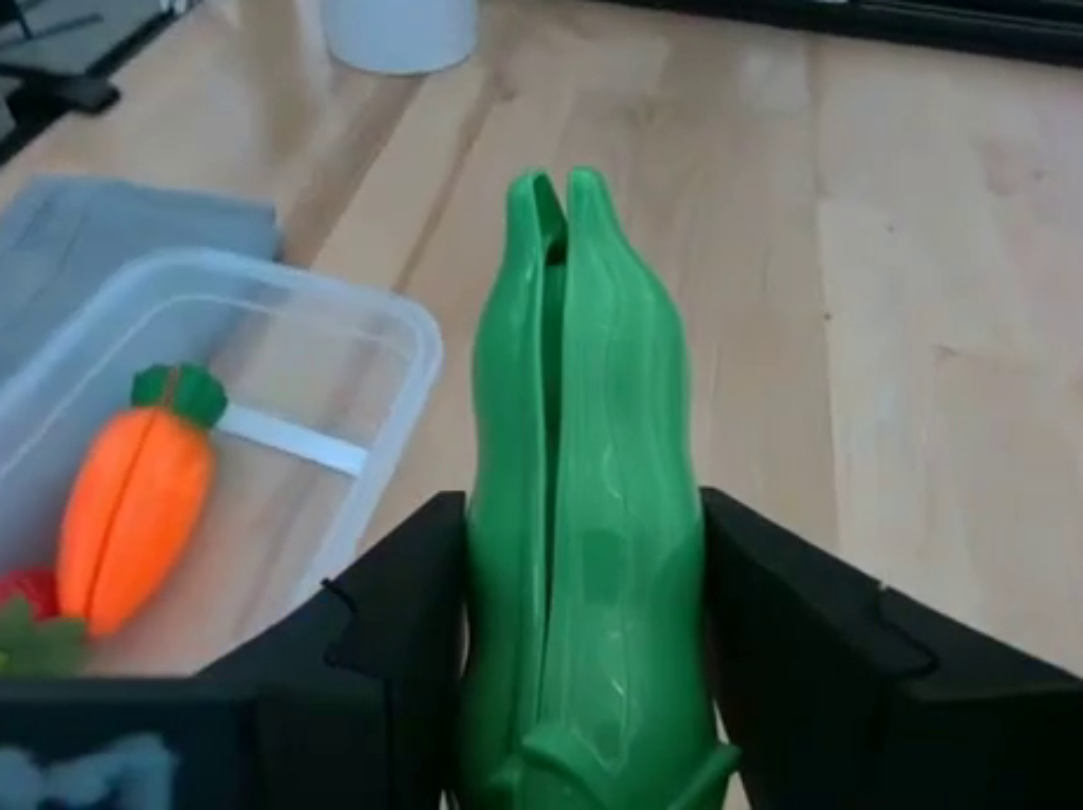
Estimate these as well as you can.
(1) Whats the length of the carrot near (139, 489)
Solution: About 84 mm
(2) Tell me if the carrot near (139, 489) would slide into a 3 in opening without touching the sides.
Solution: Yep
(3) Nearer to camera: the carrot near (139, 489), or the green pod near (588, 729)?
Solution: The green pod
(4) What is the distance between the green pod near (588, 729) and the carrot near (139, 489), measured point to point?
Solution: About 193 mm
